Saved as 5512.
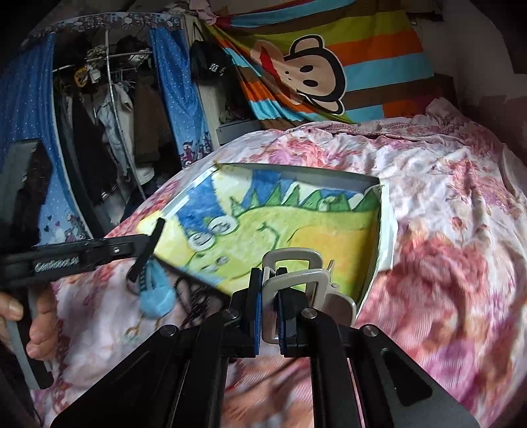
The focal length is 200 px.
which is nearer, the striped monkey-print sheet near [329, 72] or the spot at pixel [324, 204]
Going with the spot at pixel [324, 204].

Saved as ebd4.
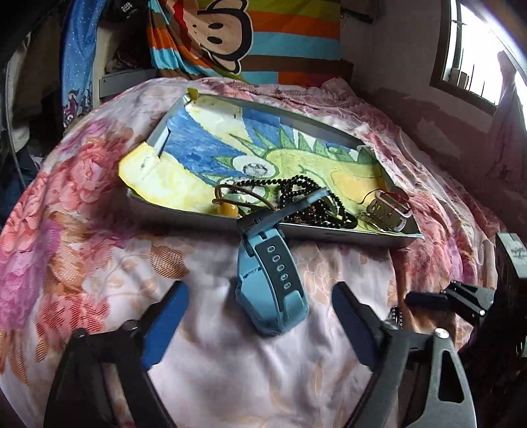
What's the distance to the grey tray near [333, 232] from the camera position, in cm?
Maybe 17.6 centimetres.

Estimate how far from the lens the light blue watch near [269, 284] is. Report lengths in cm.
About 11.0 centimetres from the camera.

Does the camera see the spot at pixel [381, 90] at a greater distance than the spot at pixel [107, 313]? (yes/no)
Yes

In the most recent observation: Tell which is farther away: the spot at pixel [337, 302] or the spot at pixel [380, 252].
The spot at pixel [380, 252] is more distant.

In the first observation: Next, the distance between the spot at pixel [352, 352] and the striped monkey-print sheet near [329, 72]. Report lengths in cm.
Straight line: 160.8 centimetres.

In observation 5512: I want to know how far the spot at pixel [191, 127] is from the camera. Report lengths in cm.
Somewhere near 107.2 centimetres.

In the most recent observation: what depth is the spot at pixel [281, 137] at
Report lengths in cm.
Looks like 30.4 centimetres.

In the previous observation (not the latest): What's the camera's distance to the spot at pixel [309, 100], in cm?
Its depth is about 120.8 centimetres.

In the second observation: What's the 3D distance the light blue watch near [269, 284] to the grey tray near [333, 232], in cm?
9.3 centimetres or so.

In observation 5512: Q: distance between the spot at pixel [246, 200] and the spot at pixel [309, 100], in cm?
Close to 122.0 centimetres.

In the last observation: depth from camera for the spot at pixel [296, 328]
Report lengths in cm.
It's about 13.7 centimetres away.

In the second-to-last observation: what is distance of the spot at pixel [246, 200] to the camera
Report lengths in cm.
36.8 centimetres from the camera.

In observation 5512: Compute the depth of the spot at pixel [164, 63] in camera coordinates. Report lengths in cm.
I'd say 82.9 centimetres.

